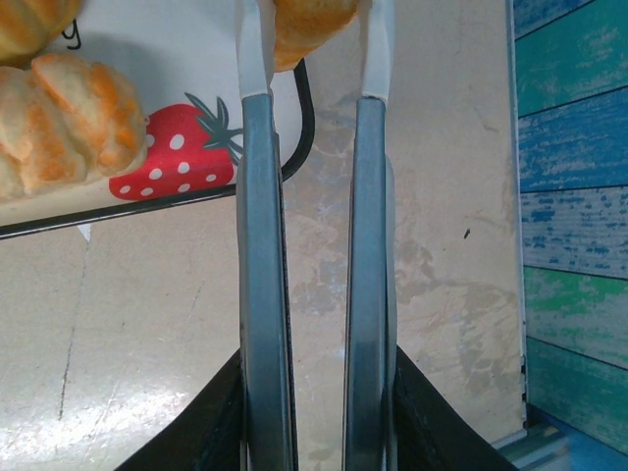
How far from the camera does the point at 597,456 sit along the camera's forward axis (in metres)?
0.368

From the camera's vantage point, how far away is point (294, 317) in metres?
0.270

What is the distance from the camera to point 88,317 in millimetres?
220

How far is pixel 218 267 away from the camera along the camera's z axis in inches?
9.77

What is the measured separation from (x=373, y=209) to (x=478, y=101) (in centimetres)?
29.6

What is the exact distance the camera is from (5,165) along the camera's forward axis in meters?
0.168

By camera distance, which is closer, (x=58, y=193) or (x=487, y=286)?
(x=58, y=193)

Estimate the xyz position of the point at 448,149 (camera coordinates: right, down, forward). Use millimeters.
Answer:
(112, -69, 318)

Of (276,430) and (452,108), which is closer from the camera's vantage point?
(276,430)

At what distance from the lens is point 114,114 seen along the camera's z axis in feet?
0.588

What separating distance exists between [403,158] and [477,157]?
0.252 feet

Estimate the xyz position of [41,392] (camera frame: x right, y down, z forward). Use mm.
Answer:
(-152, 89, 213)

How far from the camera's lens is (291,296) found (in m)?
0.269

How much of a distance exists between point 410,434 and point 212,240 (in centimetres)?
20.0

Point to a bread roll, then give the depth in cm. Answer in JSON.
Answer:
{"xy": [309, 25], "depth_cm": 13.1}

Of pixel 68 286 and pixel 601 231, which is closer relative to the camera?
pixel 68 286

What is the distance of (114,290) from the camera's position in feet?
0.738

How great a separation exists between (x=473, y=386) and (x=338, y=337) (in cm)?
14.9
